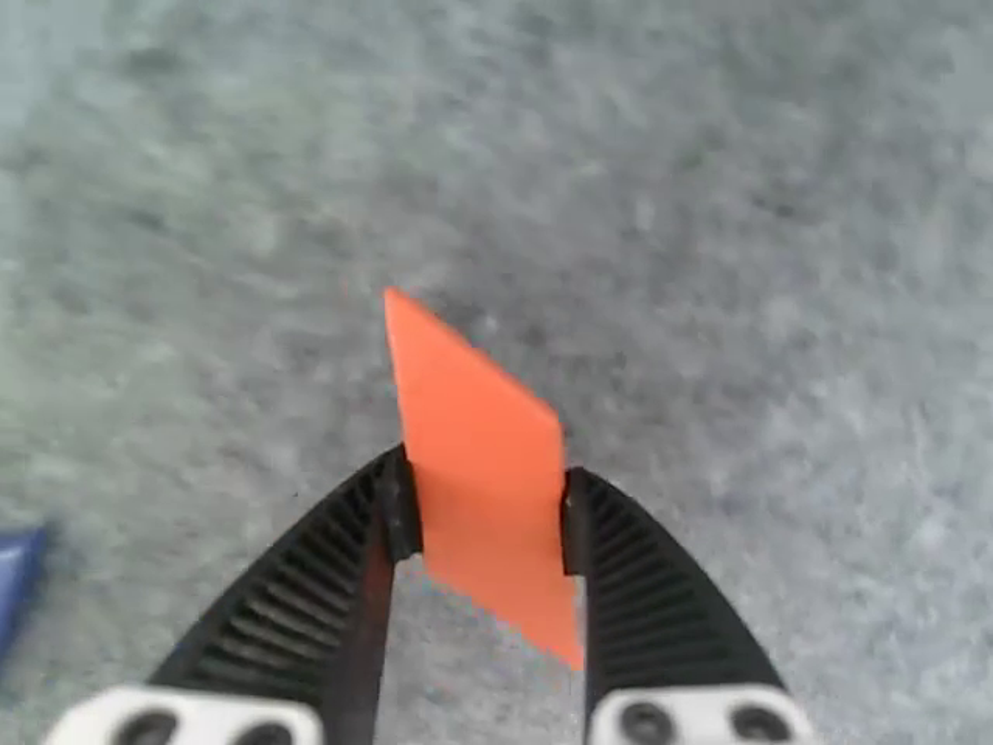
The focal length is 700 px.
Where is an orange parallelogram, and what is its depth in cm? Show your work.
Position in the image: (484, 446)
Edge pixels: (416, 489), (563, 466)
Size in the image = sqrt((563 - 416)^2 + (489 - 466)^2) = 149 px
Actual size ≈ 2.7 cm
Distance = focal length * actual size / size in the image = 700 * 2.7 / 149 = 12.7 cm
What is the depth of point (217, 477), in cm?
13.9
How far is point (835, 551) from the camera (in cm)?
16.3
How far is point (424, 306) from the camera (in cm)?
13.3
